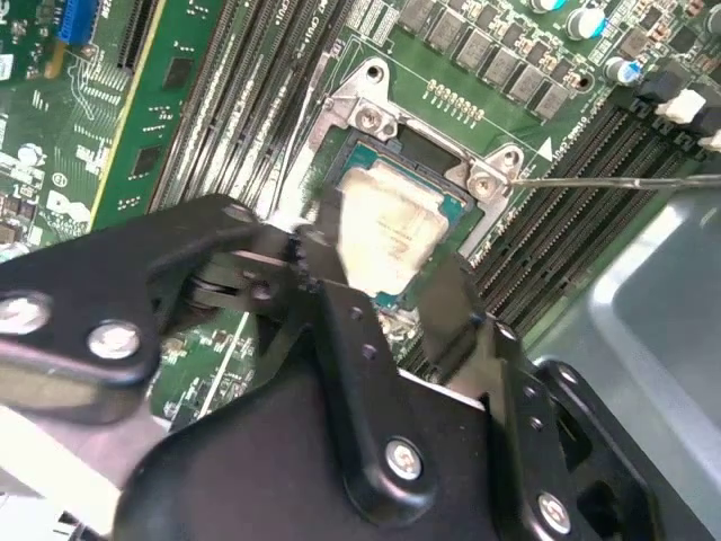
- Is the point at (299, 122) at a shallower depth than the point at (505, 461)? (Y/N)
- N
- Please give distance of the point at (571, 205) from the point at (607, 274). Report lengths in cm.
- Around 3.7 cm, point to point.
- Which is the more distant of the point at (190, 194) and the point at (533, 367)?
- It would be the point at (190, 194).
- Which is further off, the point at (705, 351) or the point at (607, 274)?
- Farther: the point at (607, 274)
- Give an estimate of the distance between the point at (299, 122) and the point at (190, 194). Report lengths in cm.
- I'd say 4.8 cm.
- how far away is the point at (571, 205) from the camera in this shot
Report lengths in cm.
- 16.4 cm from the camera.
